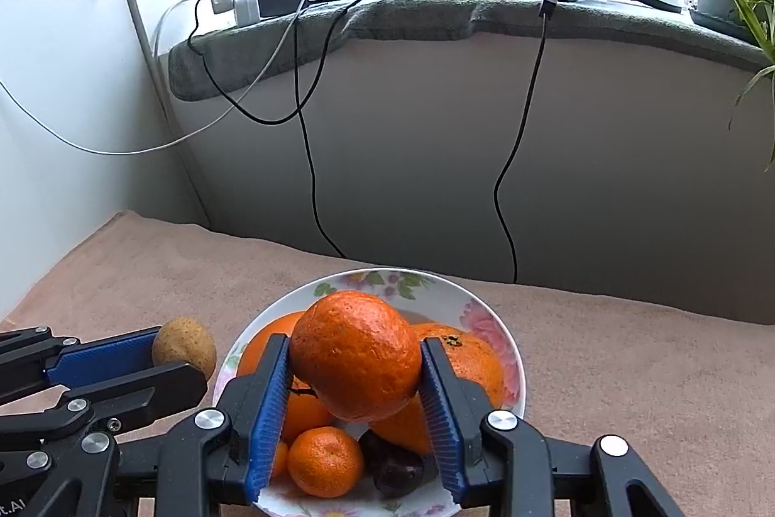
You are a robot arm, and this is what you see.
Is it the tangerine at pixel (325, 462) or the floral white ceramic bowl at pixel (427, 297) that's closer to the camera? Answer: The tangerine
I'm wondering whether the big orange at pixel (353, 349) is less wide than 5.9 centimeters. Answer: Yes
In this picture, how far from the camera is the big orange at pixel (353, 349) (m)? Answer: 0.098 meters
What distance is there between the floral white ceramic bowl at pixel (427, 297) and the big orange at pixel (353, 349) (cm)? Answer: 15.9 centimeters
